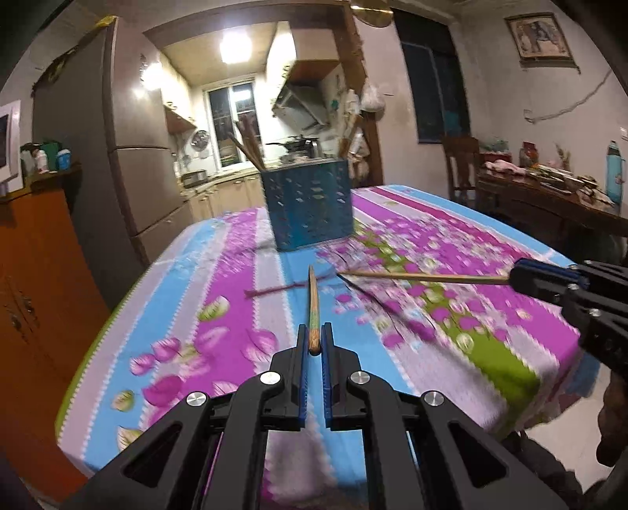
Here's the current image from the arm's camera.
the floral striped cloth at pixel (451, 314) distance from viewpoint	216 mm
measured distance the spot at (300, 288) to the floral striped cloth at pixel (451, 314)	185 mm
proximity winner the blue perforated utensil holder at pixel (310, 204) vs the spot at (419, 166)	the blue perforated utensil holder at pixel (310, 204)
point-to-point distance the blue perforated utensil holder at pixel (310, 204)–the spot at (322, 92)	2322 mm
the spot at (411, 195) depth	661 mm
